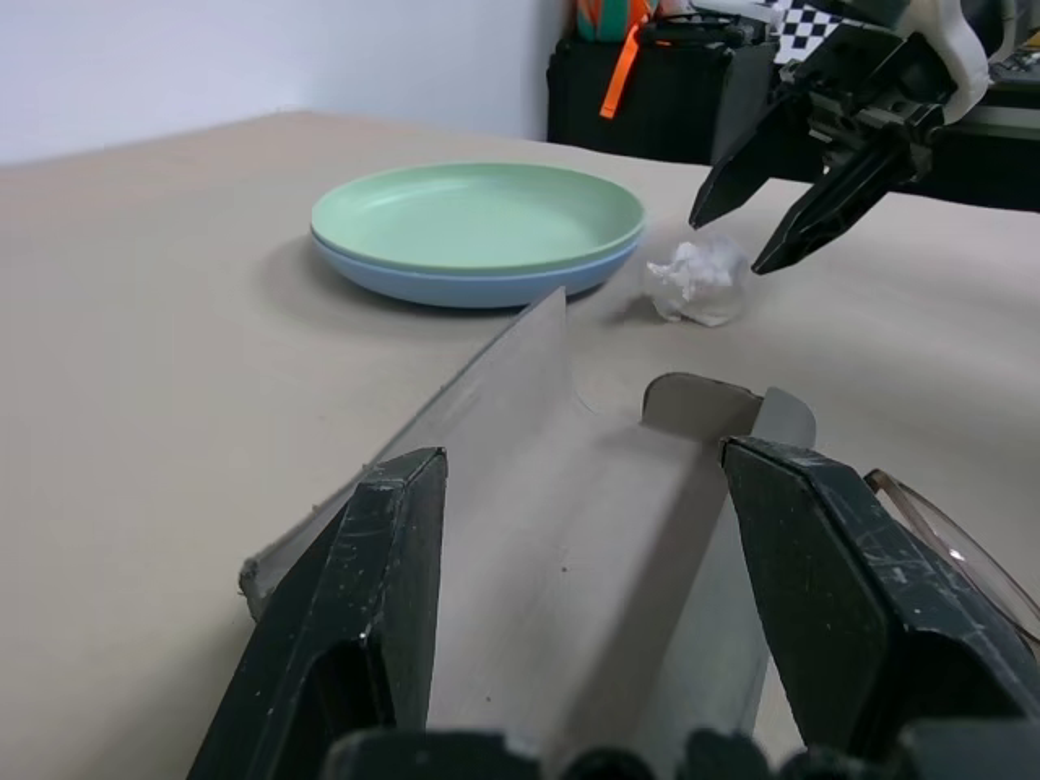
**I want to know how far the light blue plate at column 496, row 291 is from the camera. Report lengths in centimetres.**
About 30.7 cm.

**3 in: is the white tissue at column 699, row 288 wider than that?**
No.

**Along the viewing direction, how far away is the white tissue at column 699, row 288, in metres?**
About 0.298 m.

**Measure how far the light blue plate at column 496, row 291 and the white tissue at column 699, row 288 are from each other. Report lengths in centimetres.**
About 9.6 cm.

